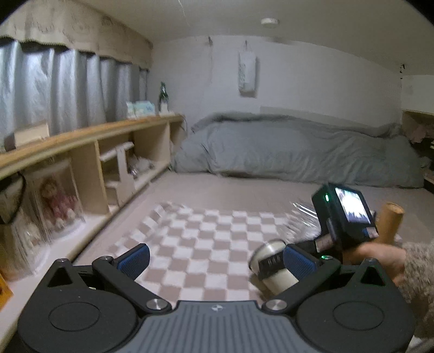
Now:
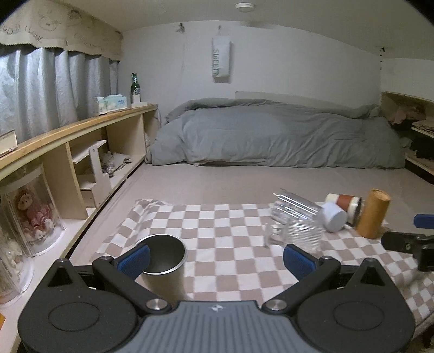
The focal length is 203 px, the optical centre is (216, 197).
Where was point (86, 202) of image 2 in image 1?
[109, 199]
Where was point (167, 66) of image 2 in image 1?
[195, 78]
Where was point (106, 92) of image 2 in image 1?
[135, 99]
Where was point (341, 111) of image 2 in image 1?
[363, 129]
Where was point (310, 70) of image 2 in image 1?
[333, 88]
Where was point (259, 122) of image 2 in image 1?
[282, 137]
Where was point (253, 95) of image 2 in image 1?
[277, 111]
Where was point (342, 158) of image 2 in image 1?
[362, 176]
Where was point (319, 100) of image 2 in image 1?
[341, 118]
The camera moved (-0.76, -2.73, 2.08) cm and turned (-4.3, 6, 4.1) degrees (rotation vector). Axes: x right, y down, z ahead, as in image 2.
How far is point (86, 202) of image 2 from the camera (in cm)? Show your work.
Same point in image 1: (109, 199)
Lens distortion: too large to triangulate
Estimated depth ~ 59.0 cm
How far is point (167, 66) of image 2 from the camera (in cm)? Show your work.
Same point in image 1: (195, 78)
Lens distortion: too large to triangulate
Estimated depth ~ 119.1 cm
